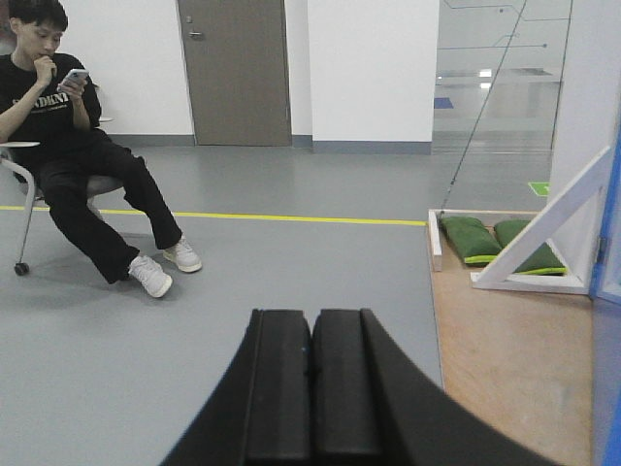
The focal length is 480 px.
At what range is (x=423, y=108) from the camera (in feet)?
12.333

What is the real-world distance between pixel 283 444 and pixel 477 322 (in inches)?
69.28

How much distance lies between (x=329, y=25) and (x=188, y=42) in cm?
129.7

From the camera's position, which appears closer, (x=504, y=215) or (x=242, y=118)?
(x=504, y=215)

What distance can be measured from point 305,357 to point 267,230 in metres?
2.482

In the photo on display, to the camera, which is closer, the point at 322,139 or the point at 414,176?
the point at 414,176

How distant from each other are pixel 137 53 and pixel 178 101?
530mm

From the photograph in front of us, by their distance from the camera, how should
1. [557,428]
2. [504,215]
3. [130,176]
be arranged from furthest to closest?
[504,215] → [130,176] → [557,428]

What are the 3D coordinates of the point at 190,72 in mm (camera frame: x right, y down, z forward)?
(-1060, -1287, 4283)

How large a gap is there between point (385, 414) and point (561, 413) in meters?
1.467

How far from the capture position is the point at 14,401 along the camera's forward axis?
1437mm

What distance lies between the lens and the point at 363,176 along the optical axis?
3418mm

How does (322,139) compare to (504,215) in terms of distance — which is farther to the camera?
(322,139)

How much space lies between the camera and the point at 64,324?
1.814 m

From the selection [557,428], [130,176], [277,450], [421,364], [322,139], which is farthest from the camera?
[322,139]

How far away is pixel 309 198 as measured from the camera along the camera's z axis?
3.017 metres

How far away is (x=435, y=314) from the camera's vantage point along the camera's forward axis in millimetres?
1760

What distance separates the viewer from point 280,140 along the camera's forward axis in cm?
434.0

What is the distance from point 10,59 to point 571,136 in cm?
227.8

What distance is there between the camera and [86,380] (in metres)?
1.517

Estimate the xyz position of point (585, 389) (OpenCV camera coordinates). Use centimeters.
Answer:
(78.1, 49.1, 137.1)

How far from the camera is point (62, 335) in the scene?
1747 mm

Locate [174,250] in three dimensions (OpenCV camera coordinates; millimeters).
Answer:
(-619, 155, 2191)
